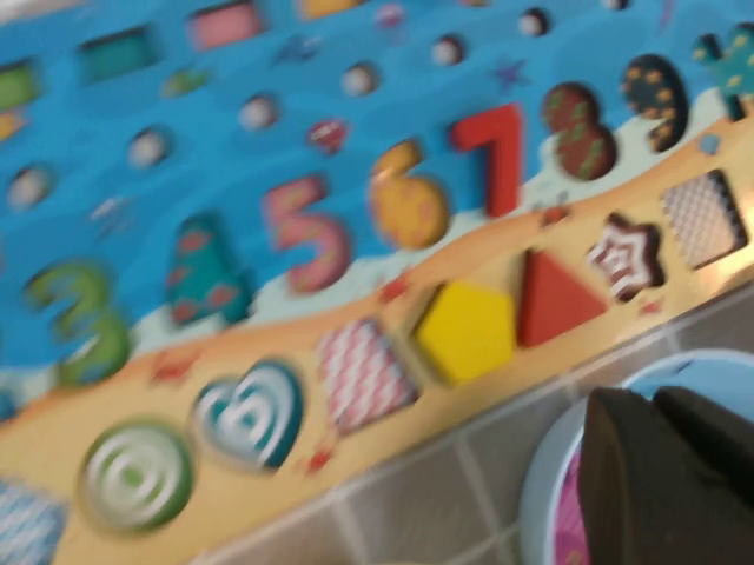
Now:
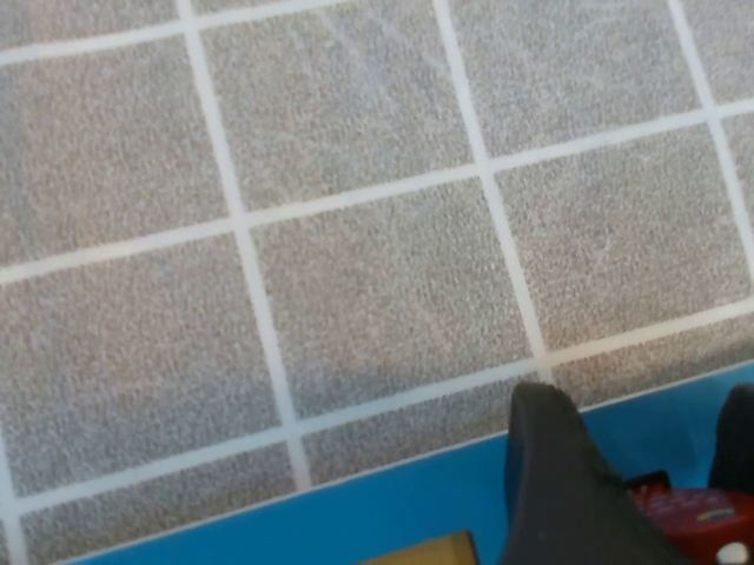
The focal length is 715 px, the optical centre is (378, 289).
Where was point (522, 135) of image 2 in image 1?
out of view
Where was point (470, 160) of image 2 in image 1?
out of view
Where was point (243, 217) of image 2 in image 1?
out of view
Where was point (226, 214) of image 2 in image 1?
out of view
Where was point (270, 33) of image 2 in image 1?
out of view
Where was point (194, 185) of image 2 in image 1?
out of view
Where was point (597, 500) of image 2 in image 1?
on the gripper
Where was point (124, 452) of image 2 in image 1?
out of view
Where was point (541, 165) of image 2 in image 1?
out of view
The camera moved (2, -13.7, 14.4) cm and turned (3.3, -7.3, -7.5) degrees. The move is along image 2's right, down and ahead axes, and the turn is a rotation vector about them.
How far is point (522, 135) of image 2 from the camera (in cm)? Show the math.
Same point in image 1: out of view, so can't triangulate
Depth ≈ 13.9 cm
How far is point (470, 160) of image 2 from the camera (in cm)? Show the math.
Same point in image 1: out of view, so can't triangulate
Depth ≈ 13.7 cm
